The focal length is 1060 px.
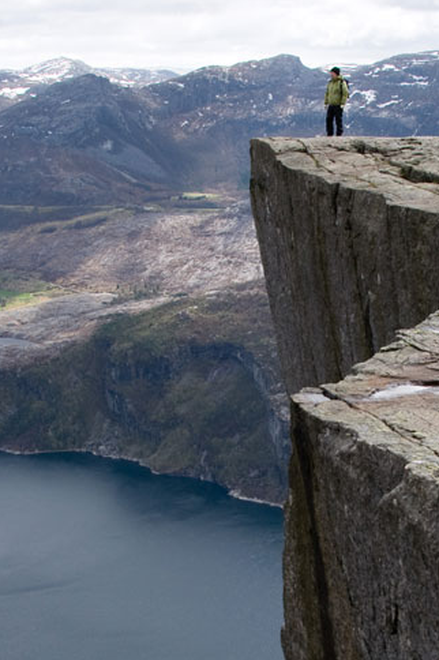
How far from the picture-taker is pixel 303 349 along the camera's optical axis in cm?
2572

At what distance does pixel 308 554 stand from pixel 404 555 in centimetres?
329

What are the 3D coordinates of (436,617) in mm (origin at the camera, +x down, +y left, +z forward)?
(2253, -1711, 8096)

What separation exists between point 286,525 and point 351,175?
11.4m

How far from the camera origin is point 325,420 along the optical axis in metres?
10.3

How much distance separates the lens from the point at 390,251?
1887cm

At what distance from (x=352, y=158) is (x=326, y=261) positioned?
3054 mm

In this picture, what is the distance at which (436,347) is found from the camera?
12.3m

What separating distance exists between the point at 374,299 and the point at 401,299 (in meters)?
1.17

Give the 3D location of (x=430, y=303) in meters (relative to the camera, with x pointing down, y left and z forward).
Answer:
(-0.45, -3.60, 18.10)

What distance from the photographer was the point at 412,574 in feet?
27.9

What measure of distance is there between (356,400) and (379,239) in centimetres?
867

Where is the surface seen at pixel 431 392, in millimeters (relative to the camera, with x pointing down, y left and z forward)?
(641, -2205, 10923)

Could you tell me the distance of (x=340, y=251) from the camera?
2128 cm

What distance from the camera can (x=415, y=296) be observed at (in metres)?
18.5

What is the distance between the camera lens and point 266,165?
2717 cm

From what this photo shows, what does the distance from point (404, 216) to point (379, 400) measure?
26.3 ft

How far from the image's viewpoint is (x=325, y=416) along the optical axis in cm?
1034
